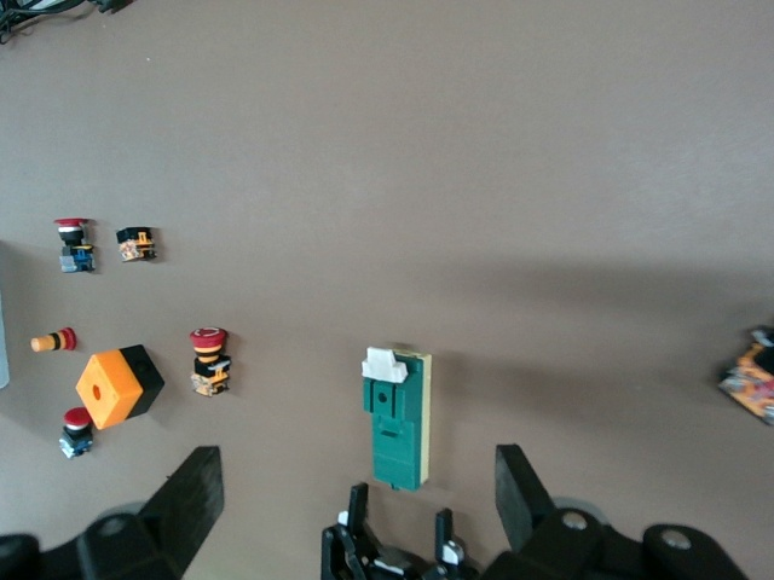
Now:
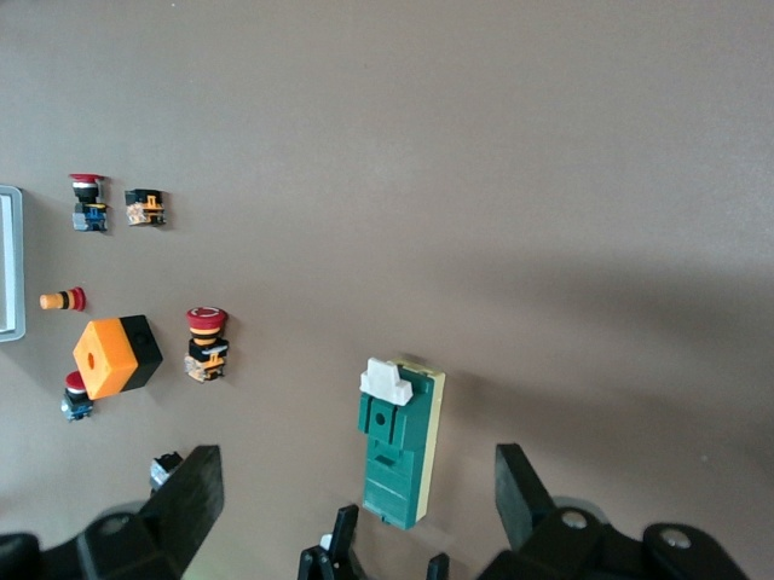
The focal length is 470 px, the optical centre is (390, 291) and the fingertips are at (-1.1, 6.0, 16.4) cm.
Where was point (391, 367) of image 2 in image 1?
[387, 352]
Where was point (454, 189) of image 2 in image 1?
[425, 201]
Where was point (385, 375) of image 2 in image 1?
[383, 359]
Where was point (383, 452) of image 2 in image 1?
[387, 427]
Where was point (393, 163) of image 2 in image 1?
[369, 183]
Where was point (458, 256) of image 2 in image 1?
[434, 257]
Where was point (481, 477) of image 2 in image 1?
[474, 437]
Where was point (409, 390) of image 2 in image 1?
[404, 370]
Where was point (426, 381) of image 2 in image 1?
[416, 362]
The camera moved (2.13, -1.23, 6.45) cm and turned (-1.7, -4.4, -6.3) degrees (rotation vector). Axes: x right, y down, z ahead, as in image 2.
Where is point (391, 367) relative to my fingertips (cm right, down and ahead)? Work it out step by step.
Same point in image 1: (387, 352)
Lens distortion: small
With the camera's turn undone = (387, 352) rotated by (1.7, 4.4, 6.3) degrees = (417, 339)
Shift in y = 339 - 367 = -28 px
Pixels from centre = 339 - 291 = 48 px
Depth = (focal length * move down - pixels from centre * move ahead) / shift = (470 * (-1.23) - 48 * 6.45) / (-28) = (-578.1 - 309.6) / (-28) = -887.7 / (-28) = 31.7 cm
Right of the camera = (x - centre x) * depth / focal length = (391 - 390) * 31.7 / 470 = 0.1 cm
Down from the camera = (y - centre y) * depth / focal length = (367 - 291) * 31.7 / 470 = 5.1 cm
Offset = (right, down, depth) - fingertips = (0.1, 5.1, 31.7) - (-1.1, 6.0, 16.4) = (1.2, -0.9, 15.3) cm
Between the fingers? no
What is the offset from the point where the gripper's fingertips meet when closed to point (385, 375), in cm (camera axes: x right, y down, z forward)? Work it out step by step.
Same point in image 1: (383, 359)
Lens distortion: small
With the camera's turn undone = (383, 359) rotated by (1.7, 4.4, 6.3) degrees = (412, 346)
Shift in y = 346 - 375 = -29 px
Pixels from centre = 346 - 291 = 55 px
Depth = (focal length * move down - pixels from centre * move ahead) / shift = (470 * (-1.23) - 55 * 6.45) / (-29) = (-578.1 - 354.75) / (-29) = -932.85 / (-29) = 32.2 cm
Right of the camera = (x - centre x) * depth / focal length = (385 - 390) * 32.2 / 470 = -0.3 cm
Down from the camera = (y - centre y) * depth / focal length = (375 - 291) * 32.2 / 470 = 5.8 cm
Offset = (right, down, depth) - fingertips = (-0.3, 5.8, 32.2) - (-1.1, 6.0, 16.4) = (0.8, -0.2, 15.8) cm
Between the fingers? no
